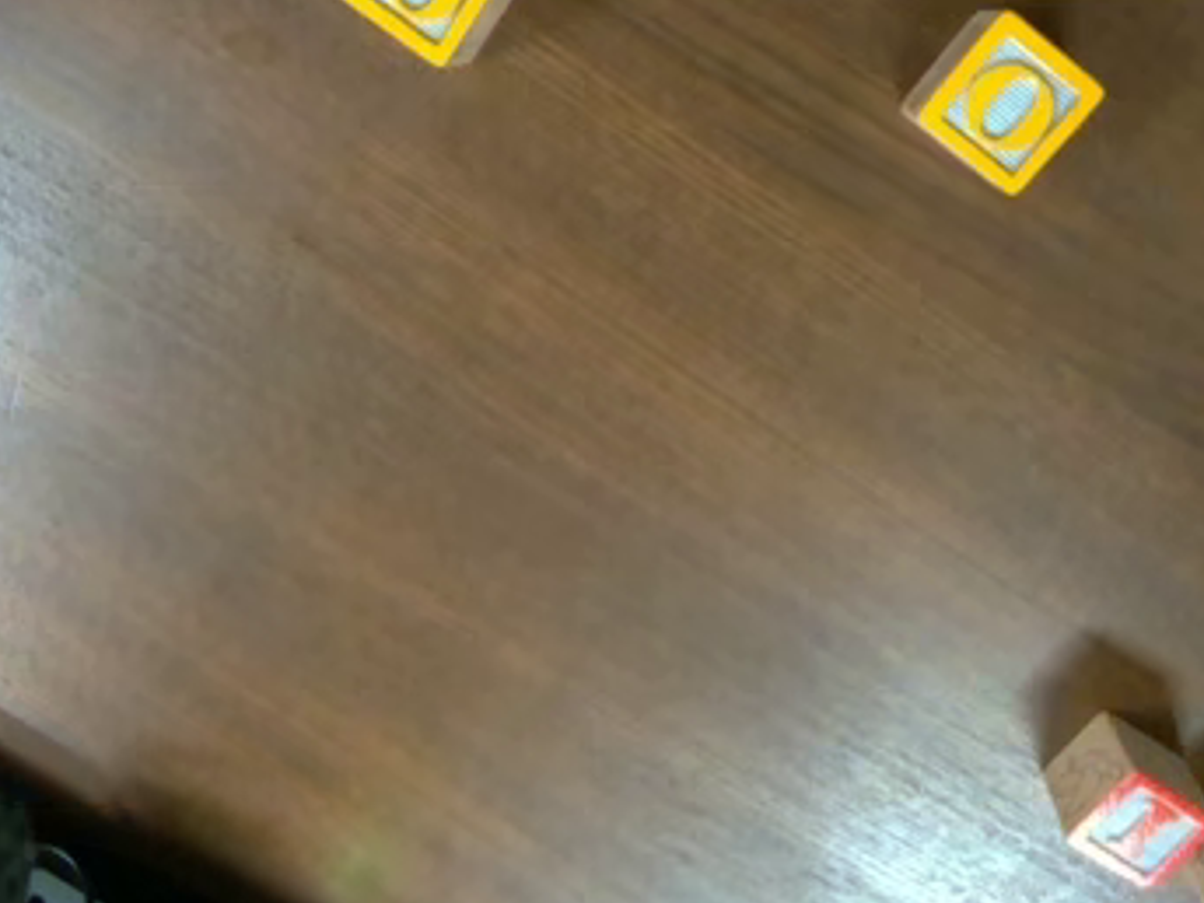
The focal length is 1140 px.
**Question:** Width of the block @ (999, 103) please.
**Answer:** approximately 34 mm

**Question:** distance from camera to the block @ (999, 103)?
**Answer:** approximately 255 mm

